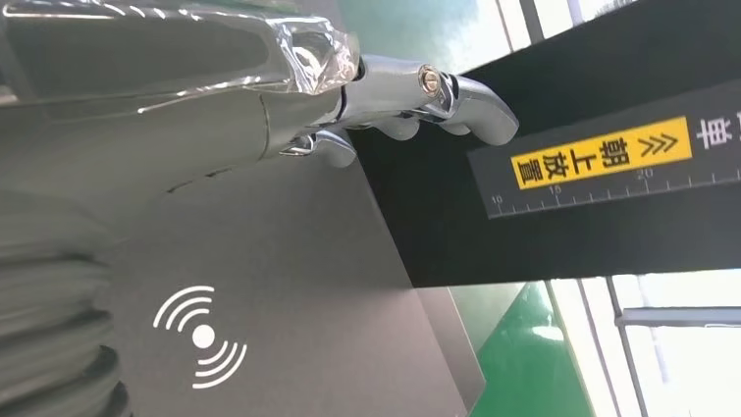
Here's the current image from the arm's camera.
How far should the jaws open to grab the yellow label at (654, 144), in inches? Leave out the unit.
0.7
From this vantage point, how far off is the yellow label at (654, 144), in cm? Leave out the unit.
18.3
